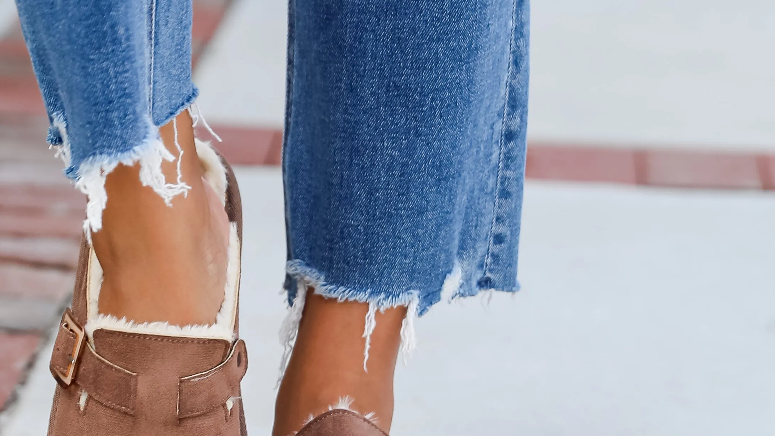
the buckle strap located at (x=127, y=382) z distance from camera:
1.3 metres
estimated depth of the surface at (x=448, y=378):
1.8 metres
the surface at (x=364, y=387) z-depth:
1.4 metres
the surface at (x=407, y=212) depth:
1.4 metres
depth reading for the surface at (x=211, y=360):
1.4 metres
